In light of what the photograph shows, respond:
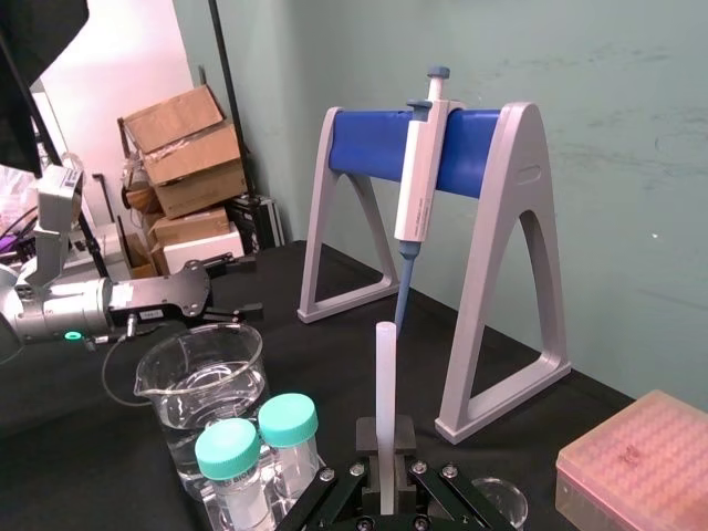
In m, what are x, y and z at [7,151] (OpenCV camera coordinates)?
(-0.875, -0.303, 1.076)

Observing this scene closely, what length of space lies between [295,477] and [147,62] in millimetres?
2575

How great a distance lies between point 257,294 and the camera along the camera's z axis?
0.701 meters

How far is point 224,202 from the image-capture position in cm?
189.5

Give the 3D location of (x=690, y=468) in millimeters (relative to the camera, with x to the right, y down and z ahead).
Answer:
(211, 124, 274)

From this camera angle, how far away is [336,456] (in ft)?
1.243

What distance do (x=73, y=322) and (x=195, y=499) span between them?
0.671 ft

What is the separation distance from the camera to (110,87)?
87.32 inches

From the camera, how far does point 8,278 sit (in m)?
0.411

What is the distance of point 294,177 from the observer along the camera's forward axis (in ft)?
5.205

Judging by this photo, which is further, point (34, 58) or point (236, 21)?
point (236, 21)

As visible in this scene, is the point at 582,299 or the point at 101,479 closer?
the point at 101,479

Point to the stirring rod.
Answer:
(383, 398)

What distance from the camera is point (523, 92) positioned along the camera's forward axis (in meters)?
0.708

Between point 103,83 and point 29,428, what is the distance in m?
2.284

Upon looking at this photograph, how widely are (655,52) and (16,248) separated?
138.4 centimetres

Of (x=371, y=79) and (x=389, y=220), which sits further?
(x=389, y=220)

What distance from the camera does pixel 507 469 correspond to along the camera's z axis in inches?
13.73
